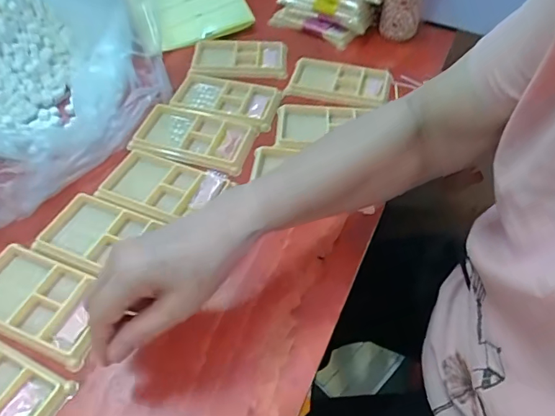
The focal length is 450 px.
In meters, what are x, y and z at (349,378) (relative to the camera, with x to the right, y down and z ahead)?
(0.166, 0.391, 1.031)

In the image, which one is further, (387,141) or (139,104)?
(139,104)

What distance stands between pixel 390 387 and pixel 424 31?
76.1 centimetres

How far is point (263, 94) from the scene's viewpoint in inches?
23.59

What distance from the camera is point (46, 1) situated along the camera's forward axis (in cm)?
60.0

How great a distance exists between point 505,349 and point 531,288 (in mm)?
87

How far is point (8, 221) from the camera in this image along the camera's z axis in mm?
460

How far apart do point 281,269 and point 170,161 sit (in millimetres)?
195

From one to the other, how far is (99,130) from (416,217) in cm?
43.9

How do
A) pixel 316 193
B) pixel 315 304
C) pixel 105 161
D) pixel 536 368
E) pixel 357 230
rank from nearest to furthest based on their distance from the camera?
pixel 536 368 → pixel 316 193 → pixel 315 304 → pixel 357 230 → pixel 105 161

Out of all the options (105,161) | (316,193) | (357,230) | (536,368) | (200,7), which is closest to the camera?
(536,368)

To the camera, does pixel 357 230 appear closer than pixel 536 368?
No

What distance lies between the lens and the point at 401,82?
2.078 ft

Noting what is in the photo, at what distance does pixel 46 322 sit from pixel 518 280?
377mm

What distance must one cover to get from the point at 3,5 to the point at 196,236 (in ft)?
1.656

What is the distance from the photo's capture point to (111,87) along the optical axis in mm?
603

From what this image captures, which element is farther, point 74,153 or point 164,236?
point 74,153

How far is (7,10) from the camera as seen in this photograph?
0.598 m

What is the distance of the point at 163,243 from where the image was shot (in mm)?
310

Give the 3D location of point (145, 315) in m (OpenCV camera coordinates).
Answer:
(-0.092, 0.075, 0.315)

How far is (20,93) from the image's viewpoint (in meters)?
0.573

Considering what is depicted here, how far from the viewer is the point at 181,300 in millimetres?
314

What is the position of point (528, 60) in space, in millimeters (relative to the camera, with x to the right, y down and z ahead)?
(165, -97, 295)
